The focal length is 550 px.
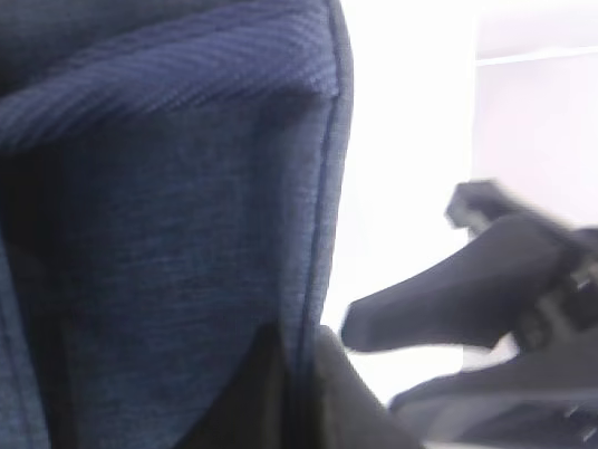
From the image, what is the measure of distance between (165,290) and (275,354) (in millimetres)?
29

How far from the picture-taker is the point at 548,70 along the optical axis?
1120 millimetres

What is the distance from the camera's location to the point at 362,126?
1.644ft

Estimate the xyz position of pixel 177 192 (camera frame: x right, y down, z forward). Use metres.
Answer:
(-0.025, -0.006, 0.111)

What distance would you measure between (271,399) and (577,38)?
3.708 feet

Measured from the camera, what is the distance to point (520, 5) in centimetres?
91.7

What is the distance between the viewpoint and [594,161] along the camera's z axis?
1061 mm

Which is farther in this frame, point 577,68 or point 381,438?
point 577,68

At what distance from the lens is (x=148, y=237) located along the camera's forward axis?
11.3 centimetres

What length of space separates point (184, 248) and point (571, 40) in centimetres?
112.1

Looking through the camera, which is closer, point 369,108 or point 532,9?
point 369,108

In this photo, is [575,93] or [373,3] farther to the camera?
[575,93]

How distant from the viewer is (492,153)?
3.893 ft

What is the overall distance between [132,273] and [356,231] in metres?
0.399

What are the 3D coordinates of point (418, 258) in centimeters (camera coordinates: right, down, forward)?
(13.4, 3.8, 61.9)

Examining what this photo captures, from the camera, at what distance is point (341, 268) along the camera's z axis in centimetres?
48.4

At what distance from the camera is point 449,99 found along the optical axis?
667 millimetres
